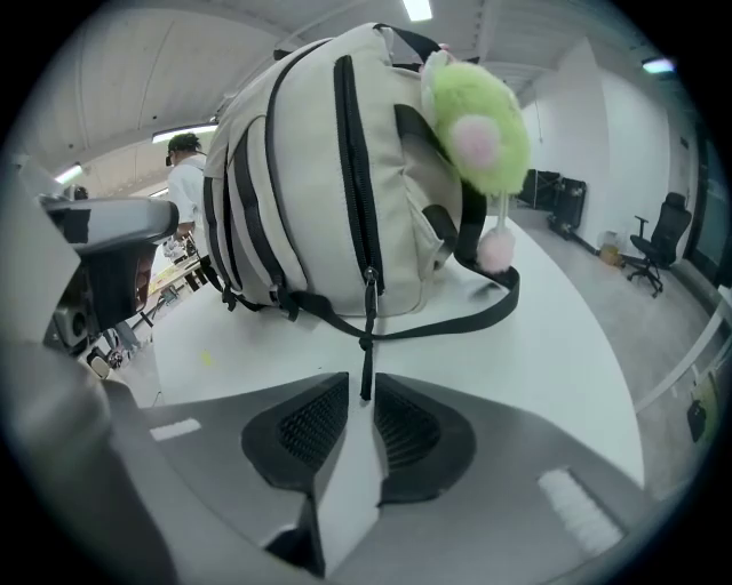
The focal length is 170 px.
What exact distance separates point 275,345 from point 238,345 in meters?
0.057

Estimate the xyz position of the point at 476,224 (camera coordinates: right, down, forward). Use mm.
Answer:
(94, -55, 124)

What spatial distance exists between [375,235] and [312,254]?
0.050 metres

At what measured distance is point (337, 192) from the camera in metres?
0.103

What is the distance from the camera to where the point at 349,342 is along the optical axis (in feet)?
0.481

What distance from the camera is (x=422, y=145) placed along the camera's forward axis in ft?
0.295

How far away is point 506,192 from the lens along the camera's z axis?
8.0cm

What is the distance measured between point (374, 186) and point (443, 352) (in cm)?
12.5

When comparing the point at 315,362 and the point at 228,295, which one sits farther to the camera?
the point at 228,295

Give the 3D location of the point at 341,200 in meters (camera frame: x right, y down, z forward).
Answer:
(-0.015, -0.059, 0.104)

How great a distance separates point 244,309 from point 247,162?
208mm

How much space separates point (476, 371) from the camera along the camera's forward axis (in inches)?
3.87

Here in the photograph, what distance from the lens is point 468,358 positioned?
0.108 meters

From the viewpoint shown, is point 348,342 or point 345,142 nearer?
point 345,142

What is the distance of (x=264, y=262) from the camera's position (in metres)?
0.136

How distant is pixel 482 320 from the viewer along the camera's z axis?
122mm

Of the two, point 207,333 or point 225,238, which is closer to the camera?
point 225,238
